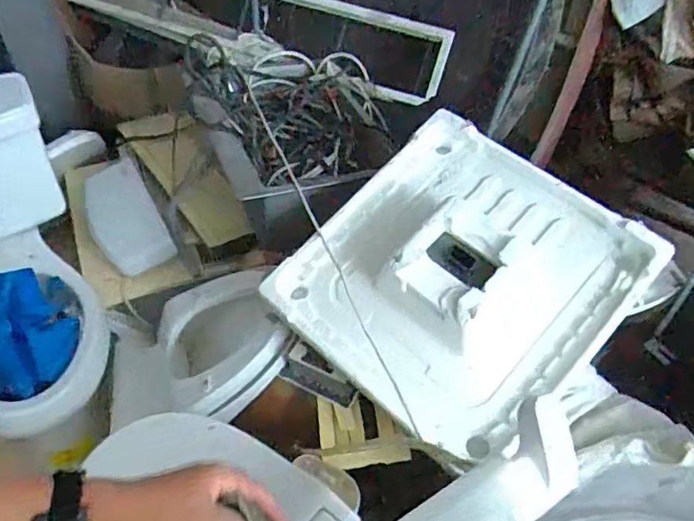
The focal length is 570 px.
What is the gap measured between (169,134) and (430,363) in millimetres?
1130

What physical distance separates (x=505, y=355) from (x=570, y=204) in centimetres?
37.9

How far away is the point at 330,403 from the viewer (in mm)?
1241

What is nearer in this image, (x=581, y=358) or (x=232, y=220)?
(x=581, y=358)

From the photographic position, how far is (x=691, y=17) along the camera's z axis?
1454 mm

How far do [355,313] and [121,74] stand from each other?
135.6cm

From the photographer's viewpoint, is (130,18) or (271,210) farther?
(130,18)

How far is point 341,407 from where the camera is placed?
1233 mm

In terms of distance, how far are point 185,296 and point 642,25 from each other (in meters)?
1.408

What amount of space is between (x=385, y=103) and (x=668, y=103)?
2.663 feet

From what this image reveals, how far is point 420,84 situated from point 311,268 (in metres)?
0.841

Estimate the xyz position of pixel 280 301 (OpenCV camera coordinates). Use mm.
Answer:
(-138, 86, 1196)

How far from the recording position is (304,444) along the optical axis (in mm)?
1260

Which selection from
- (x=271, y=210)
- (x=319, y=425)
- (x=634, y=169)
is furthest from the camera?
(x=634, y=169)

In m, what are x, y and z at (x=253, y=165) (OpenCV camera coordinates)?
(-0.260, -0.266, 1.596)

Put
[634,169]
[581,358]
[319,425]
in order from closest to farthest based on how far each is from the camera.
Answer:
[581,358] → [319,425] → [634,169]

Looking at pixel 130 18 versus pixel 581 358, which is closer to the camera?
pixel 581 358

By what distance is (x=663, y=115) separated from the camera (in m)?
1.664

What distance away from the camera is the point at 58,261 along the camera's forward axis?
1590mm

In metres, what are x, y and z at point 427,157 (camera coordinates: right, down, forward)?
(0.192, -0.245, 1.361)

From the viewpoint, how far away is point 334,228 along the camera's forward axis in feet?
4.177

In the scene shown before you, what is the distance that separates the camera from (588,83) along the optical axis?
1721 mm

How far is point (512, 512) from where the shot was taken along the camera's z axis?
0.596 m
